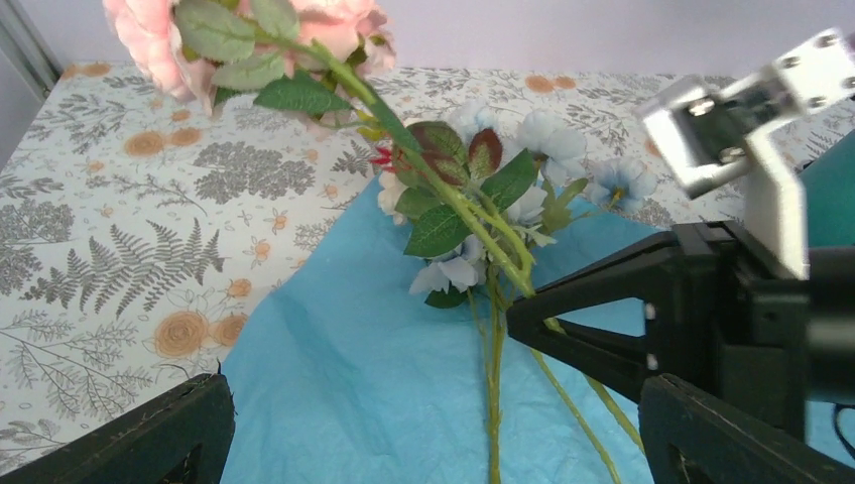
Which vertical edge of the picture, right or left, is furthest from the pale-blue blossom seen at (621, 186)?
left
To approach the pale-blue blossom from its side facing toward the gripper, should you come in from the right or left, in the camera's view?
left
